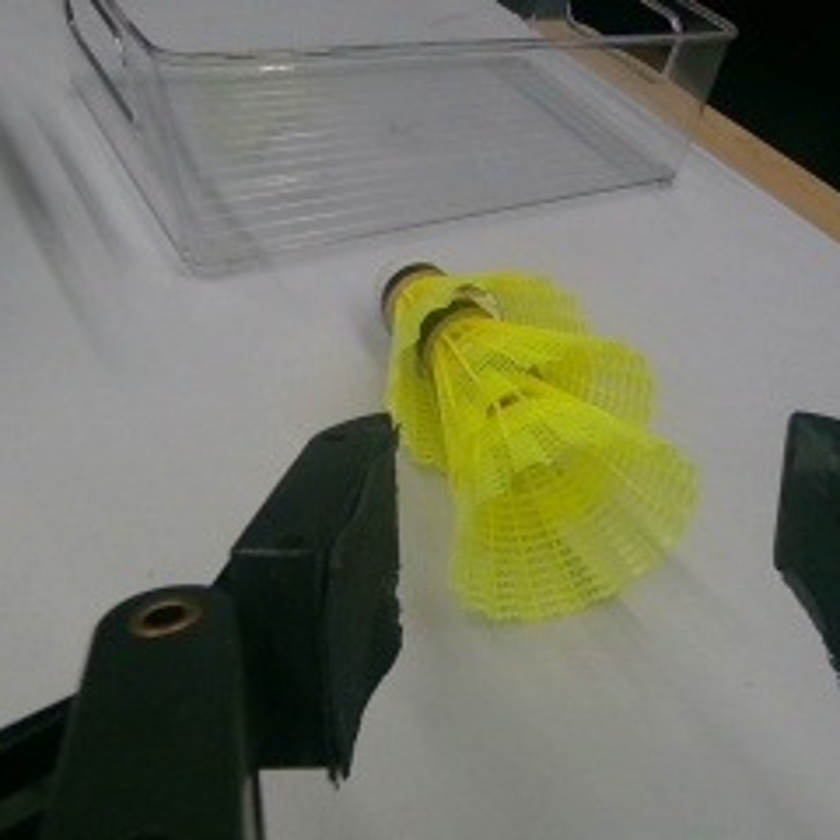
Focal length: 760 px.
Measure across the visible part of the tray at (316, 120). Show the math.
Real span ≈ 26.1 cm
Edges: (106, 136), (687, 136)
Span in the image = 687 − 106 = 581 px
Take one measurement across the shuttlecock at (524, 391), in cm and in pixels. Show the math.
Real span ≈ 10.4 cm
Edges: (485, 275), (596, 600)
Span in the image = √((596 − 485)² + (600 − 275)²) = 343 px
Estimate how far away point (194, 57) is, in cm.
21.5
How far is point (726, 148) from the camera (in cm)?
48.3
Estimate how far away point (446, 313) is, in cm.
23.2
